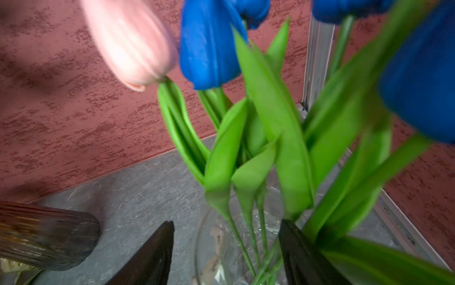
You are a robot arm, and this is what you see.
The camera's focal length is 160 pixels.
Imagine arms parked at each side of the frame. Which arm, left or right, would need to stretch more to reach the dark flared vase?
Answer:
Right.
With the camera turning leftward, would whatever is at the centre of the current view leave the shot later or earlier than the dark flared vase?
Answer:
Earlier.
